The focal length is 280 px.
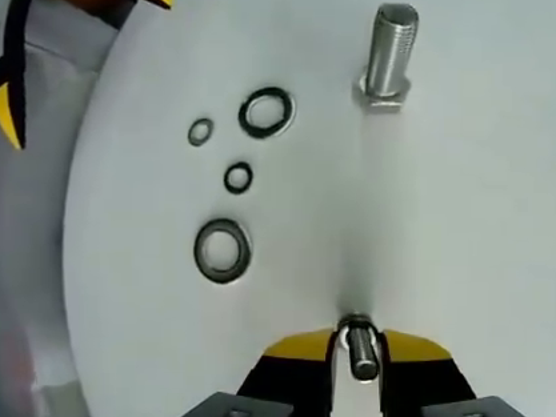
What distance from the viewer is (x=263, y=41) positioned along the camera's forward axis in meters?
0.178

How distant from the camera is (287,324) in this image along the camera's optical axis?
142mm

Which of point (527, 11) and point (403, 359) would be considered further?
point (527, 11)

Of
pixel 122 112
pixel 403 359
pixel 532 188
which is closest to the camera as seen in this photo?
pixel 403 359

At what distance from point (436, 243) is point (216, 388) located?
0.155 metres

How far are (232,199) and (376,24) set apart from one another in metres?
0.117

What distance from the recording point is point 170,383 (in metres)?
0.152

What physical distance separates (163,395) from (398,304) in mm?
166

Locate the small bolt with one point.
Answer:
(362, 351)

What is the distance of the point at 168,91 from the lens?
0.619 feet

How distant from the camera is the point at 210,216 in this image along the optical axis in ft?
0.533

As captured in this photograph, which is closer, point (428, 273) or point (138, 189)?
point (428, 273)

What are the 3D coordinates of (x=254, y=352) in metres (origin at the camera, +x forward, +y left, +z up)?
(0.144, 0.017, -0.079)

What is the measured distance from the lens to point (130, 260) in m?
0.172

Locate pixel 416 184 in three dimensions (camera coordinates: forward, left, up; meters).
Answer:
(0.139, -0.074, 0.013)

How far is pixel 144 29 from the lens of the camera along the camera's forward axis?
217 millimetres

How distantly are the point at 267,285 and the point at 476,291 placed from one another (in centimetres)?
11.5

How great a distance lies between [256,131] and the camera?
0.164 metres
